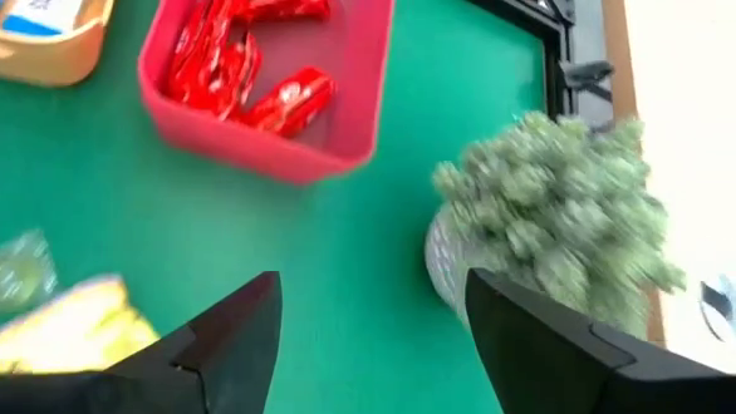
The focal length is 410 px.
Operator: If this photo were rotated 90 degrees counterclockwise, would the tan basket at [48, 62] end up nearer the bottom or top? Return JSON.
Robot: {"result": "bottom"}
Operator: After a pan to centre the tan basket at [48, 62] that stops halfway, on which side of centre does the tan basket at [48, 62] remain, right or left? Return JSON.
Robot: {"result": "left"}
